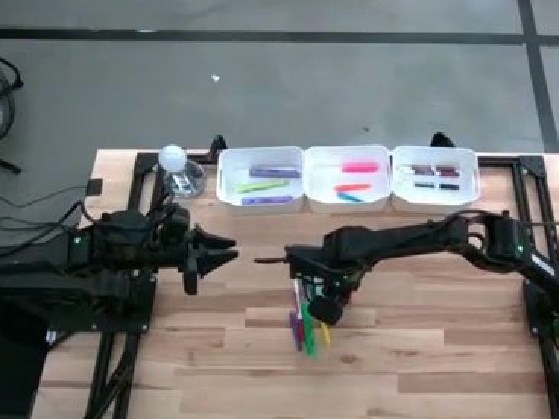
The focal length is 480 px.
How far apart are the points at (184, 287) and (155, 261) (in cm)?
7.5
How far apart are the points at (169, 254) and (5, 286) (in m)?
0.302
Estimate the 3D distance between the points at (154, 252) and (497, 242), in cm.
55.4
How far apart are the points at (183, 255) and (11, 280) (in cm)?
31.5
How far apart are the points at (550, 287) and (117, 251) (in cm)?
74.1
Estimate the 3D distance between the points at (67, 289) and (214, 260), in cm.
28.8
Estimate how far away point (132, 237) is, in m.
0.726
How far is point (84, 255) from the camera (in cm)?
76.6
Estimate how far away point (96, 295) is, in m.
0.888
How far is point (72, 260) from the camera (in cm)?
75.9
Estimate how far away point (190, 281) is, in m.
0.773
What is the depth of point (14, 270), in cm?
77.5
